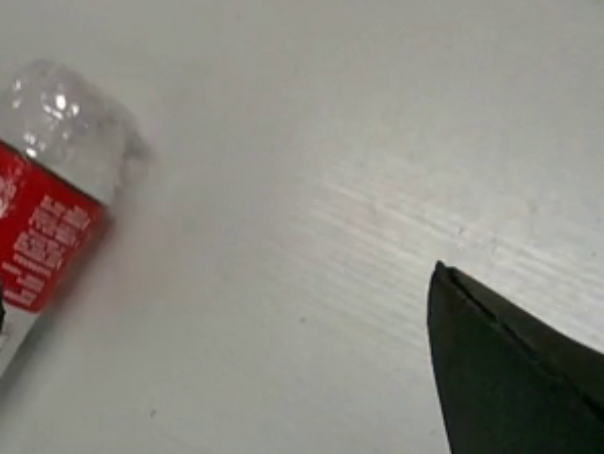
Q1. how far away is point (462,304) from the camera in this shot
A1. Around 132 millimetres.

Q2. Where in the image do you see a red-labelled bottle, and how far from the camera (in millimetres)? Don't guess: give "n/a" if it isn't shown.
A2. (13,220), 293 millimetres

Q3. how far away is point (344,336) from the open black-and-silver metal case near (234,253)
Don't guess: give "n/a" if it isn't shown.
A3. n/a

